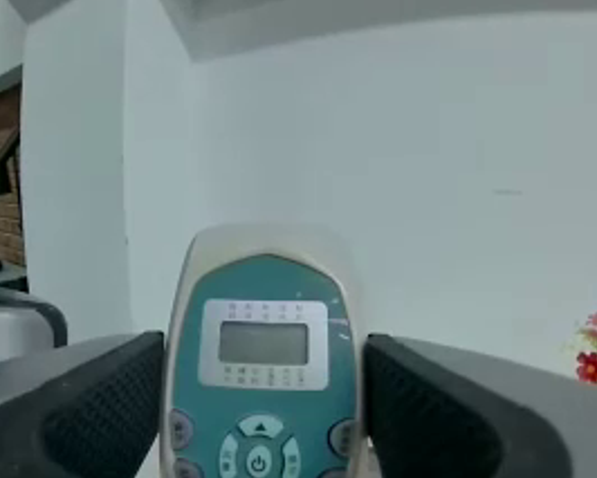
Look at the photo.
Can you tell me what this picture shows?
A white and teal remote control with a blank screen sits between two dark gripper pads, in front of a plain white wall with some red and pink flowers at the right edge.

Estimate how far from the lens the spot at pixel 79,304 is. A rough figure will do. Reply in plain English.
About 25 inches from the camera.

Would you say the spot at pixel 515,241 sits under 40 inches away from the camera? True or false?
true

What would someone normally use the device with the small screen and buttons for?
Controlling an appliance remotely, such as an air conditioner.

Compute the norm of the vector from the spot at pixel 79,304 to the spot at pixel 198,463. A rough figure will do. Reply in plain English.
approx 27 inches

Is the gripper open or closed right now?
It is partly open, with its two dark pads on either side of a handheld device.

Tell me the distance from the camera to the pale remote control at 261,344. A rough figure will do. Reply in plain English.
Depth: 4 inches.

